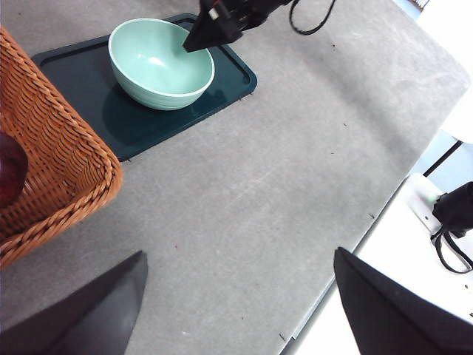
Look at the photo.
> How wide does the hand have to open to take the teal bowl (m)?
about 0.120 meters
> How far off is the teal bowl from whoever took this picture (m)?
about 0.447 meters
